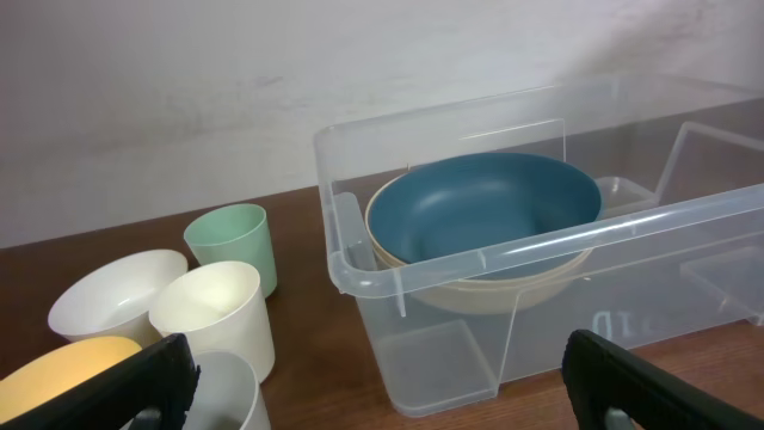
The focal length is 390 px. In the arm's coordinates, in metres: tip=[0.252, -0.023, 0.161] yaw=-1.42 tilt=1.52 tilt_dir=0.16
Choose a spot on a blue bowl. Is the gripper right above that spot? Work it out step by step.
Blue bowl: pixel (484, 207)
Spot straight below the gripper: below the picture
Error right in the picture ≈ 0.092 m
Error up in the picture ≈ 0.313 m
Picture right, in the arm's axes = (cos(yaw), sin(yaw)) = (cos(-1.42), sin(-1.42)) = (0.150, -0.989)
Picture up, in the arm's axes = (-sin(yaw), cos(yaw)) = (0.989, 0.150)
Move = error right * picture right + error up * picture up = 0.092 * (0.150, -0.989) + 0.313 * (0.989, 0.150) = (0.323, -0.044) m
Goal = tip + move = (0.252, -0.023) + (0.323, -0.044) = (0.575, -0.067) m
Length of the move = sqrt(0.323^2 + (-0.044)^2) = 0.326 m
Lined up (within 0.02 m)? 0.326 >= 0.02, so no
